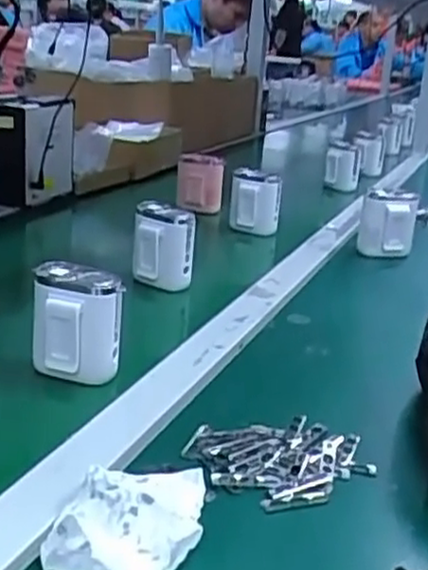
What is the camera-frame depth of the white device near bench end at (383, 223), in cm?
93.0
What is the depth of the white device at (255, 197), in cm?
101.7
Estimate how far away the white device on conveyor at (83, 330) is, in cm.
56.6
